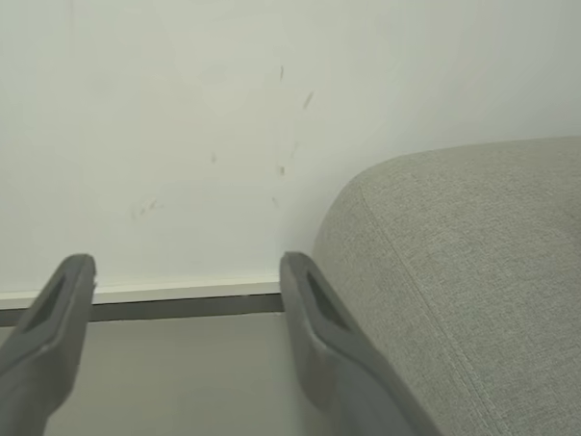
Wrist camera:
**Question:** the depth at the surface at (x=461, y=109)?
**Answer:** ~60.8 centimeters

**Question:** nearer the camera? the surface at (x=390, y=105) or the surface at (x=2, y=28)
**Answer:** The surface at (x=2, y=28)

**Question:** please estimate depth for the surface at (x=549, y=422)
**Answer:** ~24.2 centimeters

